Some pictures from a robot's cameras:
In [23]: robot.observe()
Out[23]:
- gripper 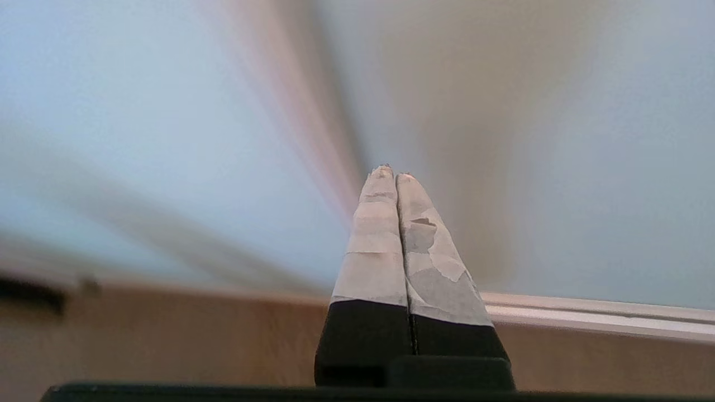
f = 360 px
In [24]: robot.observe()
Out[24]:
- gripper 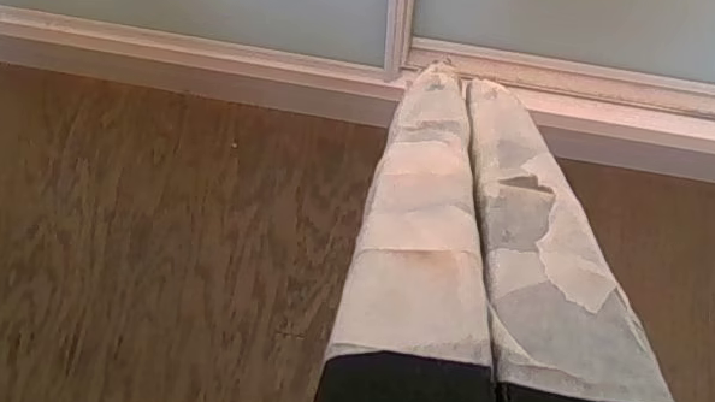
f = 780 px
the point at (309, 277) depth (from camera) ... 0.752 meters
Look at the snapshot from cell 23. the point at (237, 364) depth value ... 0.907 meters
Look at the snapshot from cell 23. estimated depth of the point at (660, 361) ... 0.769 meters
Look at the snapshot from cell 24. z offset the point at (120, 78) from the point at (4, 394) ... 0.107 meters
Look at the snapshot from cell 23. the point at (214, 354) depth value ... 0.926 meters
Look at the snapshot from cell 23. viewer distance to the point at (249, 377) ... 0.885 meters
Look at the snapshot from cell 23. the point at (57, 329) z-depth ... 1.014 meters
